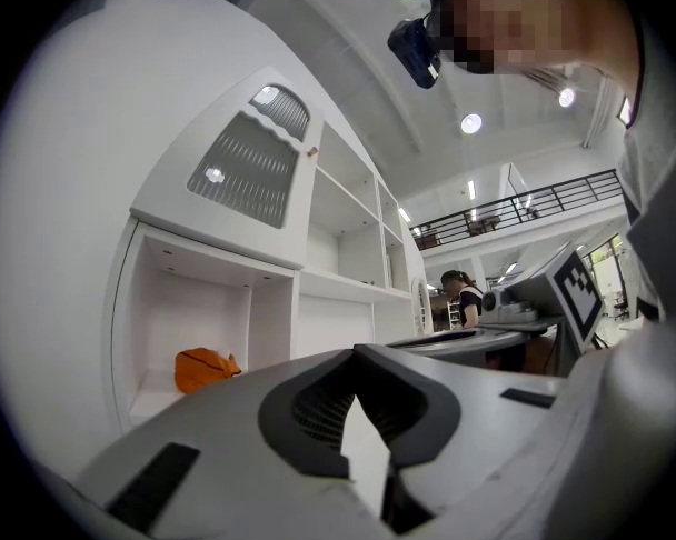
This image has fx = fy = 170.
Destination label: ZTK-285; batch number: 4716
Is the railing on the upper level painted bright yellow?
No, the railing is black.
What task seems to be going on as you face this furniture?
Handling items at a white cabinet
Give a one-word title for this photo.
Cabinetry
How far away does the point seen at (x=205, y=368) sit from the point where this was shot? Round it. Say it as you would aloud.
Twenty-one centimetres
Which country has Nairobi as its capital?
Kenya
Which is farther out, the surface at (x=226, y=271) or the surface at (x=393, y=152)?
The surface at (x=393, y=152)
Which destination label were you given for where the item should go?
The destination label is ZTK-285.
